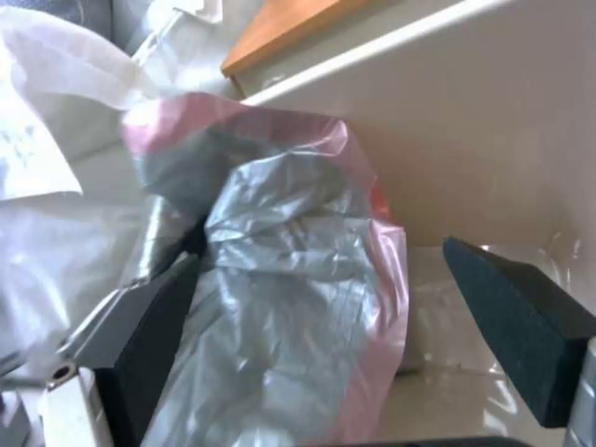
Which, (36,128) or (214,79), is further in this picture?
(214,79)

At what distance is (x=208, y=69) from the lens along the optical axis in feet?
1.770

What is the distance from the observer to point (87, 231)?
36.7 cm

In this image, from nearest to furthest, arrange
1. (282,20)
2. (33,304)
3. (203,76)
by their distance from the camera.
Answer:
(33,304), (282,20), (203,76)

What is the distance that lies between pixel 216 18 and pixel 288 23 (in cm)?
23.0

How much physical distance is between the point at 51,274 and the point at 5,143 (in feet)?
0.372

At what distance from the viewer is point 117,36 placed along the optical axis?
22.74 inches

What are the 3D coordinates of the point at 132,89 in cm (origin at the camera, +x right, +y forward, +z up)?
(-20.1, 35.8, 12.2)

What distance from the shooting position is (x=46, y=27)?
29.9cm

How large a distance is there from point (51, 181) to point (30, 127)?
43mm

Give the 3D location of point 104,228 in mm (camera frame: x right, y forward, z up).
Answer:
(-248, 379, -3)

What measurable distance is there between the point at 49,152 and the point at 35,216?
0.080m

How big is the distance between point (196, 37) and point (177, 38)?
3.4cm

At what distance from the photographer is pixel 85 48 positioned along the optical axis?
0.327 meters

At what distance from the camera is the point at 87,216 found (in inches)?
14.50

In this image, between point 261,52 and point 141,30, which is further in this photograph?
point 141,30

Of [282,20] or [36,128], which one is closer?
[36,128]

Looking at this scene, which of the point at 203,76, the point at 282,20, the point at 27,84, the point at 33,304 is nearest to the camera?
the point at 27,84

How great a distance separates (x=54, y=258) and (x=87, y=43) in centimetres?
18.8

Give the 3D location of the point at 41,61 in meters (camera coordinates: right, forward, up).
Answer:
(-0.244, 0.281, 0.116)

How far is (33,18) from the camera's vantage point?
293 mm

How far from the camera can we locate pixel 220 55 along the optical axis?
1.824ft

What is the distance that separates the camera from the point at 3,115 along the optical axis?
28.8cm
